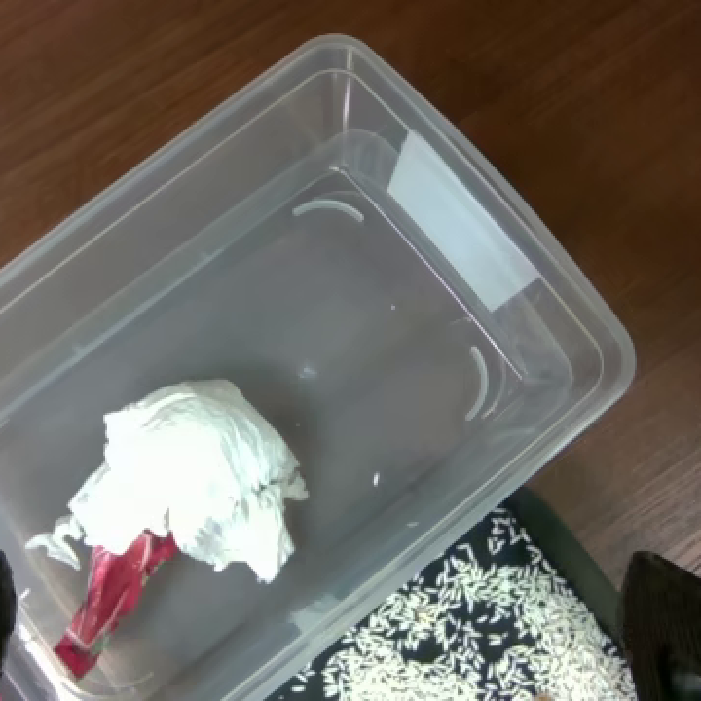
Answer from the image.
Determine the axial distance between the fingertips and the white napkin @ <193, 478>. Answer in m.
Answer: 0.167
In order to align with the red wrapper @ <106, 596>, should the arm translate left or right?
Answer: left
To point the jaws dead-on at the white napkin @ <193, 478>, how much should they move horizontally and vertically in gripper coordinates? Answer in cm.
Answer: left 5.7 and down 10.4
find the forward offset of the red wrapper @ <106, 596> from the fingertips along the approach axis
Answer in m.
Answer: 0.152
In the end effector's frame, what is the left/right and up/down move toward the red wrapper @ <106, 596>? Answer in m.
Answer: left 0.101 and down 0.162
